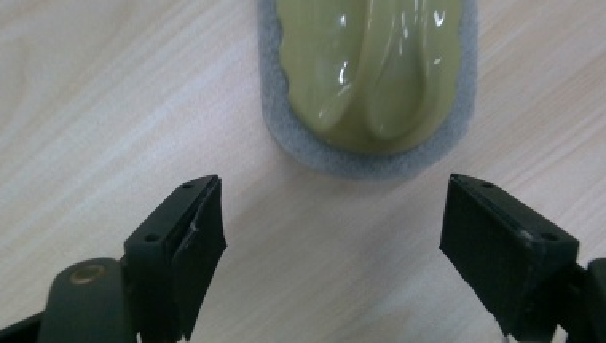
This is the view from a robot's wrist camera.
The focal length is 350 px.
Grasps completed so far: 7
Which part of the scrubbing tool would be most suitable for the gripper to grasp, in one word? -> Handle
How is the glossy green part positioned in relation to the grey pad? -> The glossy green part is on top of the grey pad.
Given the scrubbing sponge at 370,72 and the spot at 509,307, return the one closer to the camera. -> the spot at 509,307
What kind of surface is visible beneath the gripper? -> It is a pale surface with a wood-grain pattern.
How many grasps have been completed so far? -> 7 grasps
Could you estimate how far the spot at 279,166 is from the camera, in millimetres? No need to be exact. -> 145 mm
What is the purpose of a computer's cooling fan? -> A cooling fan moves air through the computer to carry heat away from its components.
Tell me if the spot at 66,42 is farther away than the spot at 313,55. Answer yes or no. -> yes
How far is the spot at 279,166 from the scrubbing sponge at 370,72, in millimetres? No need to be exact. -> 61 mm
